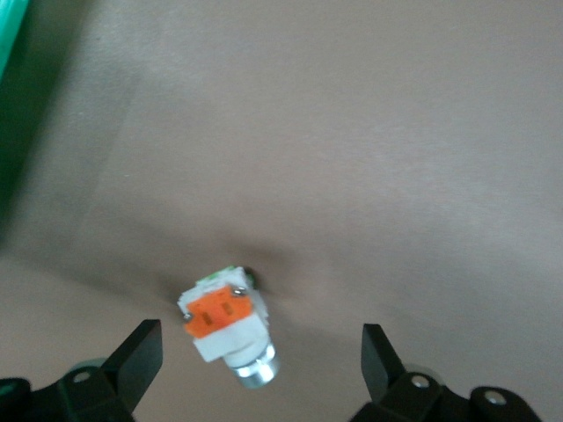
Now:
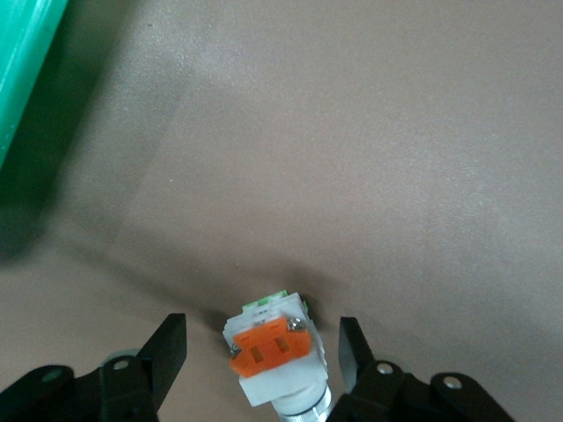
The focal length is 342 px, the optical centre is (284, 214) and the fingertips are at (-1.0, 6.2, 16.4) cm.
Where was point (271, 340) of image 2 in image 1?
[218, 306]
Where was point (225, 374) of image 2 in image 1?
[182, 337]
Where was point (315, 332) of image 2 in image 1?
[258, 298]
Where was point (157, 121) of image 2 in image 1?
[110, 124]
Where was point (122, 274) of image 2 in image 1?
[87, 260]
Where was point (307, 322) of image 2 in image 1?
[250, 290]
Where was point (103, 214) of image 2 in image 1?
[66, 207]
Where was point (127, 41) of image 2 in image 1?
[78, 53]
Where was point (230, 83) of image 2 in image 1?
[174, 88]
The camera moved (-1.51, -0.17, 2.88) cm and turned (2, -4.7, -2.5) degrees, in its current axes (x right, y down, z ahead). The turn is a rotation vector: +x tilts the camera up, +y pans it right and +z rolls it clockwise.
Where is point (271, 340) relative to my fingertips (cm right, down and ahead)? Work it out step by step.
Same point in image 1: (218, 306)
Lens distortion: small
Without the rotation = (218, 306) rotated by (-2, 4.7, 2.5) degrees = (242, 315)
Disparity in x = 242 - 271 = -29 px
Pixels from centre = 242 - 284 = -42 px
Depth = (focal length × move right - pixels from centre × move ahead) / disparity = (342 × (-1.51) - (-42) × 2.88) / (-29) = (-516.42 - (-120.96)) / (-29) = -395.46 / (-29) = 13.6 cm
Right of the camera = (x - centre x) × depth / focal length = (271 - 284) × 13.6 / 342 = -0.5 cm
Down from the camera = (y - centre y) × depth / focal length = (340 - 214) × 13.6 / 342 = 5.0 cm
From the fingertips = (right, down, depth) - fingertips = (-0.5, 5.0, 13.6) - (-1.0, 6.2, 16.4) = (0.5, -1.2, -2.8) cm
Between the fingers? maybe
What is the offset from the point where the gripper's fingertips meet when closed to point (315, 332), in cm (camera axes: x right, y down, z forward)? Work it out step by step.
Same point in image 1: (258, 298)
Lens distortion: small
Without the rotation = (258, 298) rotated by (-2, 4.7, 2.5) degrees = (282, 310)
Disparity in x = 282 - 315 = -33 px
Pixels from centre = 282 - 284 = -2 px
Depth = (focal length × move right - pixels from centre × move ahead) / disparity = (342 × (-1.51) - (-2) × 2.88) / (-33) = (-516.42 - (-5.76)) / (-33) = -510.66 / (-33) = 15.5 cm
Right of the camera = (x - centre x) × depth / focal length = (315 - 284) × 15.5 / 342 = 1.4 cm
Down from the camera = (y - centre y) × depth / focal length = (332 - 214) × 15.5 / 342 = 5.3 cm
From the fingertips = (right, down, depth) - fingertips = (1.4, 5.3, 15.5) - (-1.0, 6.2, 16.4) = (2.4, -0.9, -0.9) cm
Between the fingers? maybe
